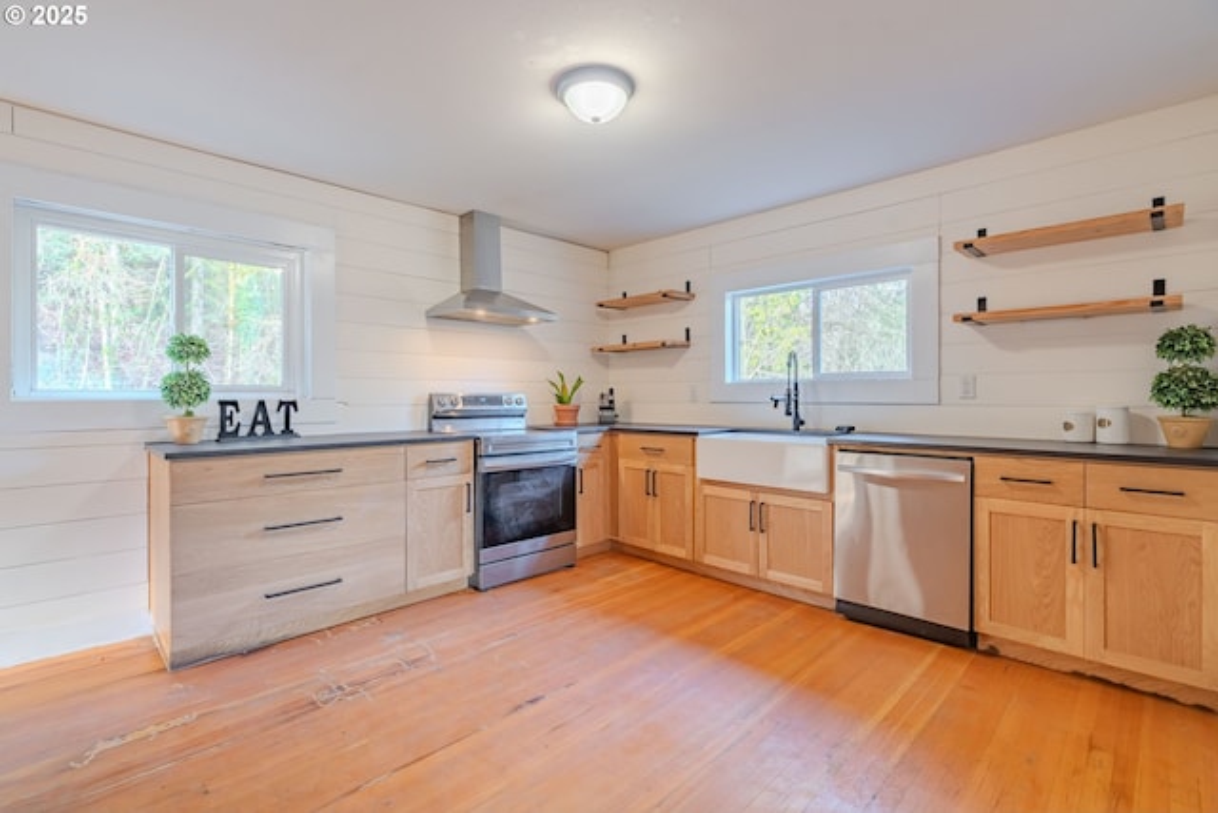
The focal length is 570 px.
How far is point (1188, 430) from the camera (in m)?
2.357
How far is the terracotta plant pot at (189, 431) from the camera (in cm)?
267.0
